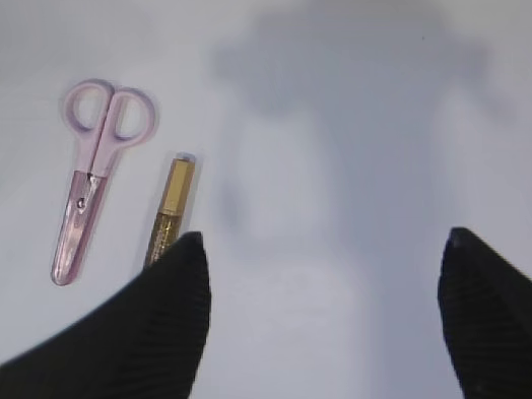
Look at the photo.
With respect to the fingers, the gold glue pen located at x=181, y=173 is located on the left.
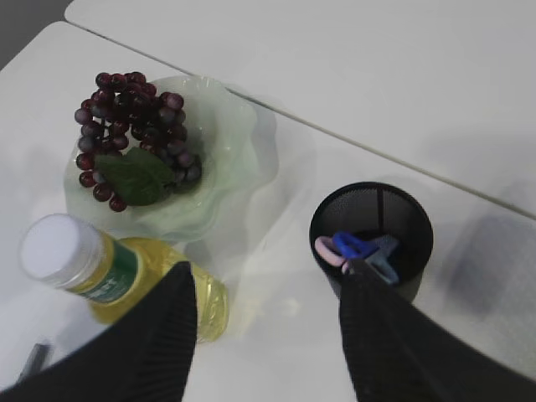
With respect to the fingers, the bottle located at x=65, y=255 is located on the left.
